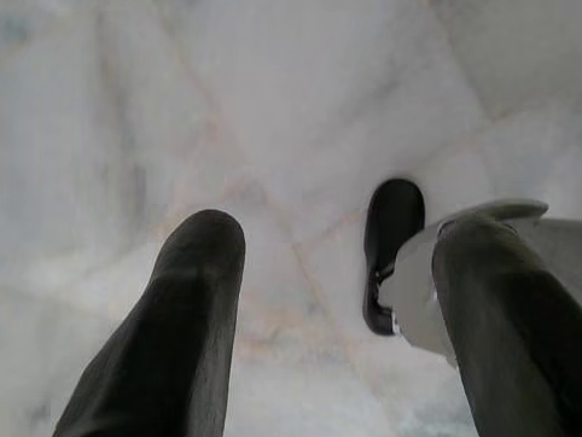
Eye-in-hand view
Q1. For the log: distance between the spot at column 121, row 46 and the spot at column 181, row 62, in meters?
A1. Around 0.084 m.

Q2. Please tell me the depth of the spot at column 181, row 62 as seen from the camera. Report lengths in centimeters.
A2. Maybe 64.0 cm.

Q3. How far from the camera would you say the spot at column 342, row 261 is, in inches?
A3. I'd estimate 25.1 in.

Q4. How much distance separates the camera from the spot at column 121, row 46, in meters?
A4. Estimated at 0.648 m.

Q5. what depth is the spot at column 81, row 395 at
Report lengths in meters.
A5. Looks like 0.062 m.

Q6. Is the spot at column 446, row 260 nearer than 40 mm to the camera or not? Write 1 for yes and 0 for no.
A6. 0

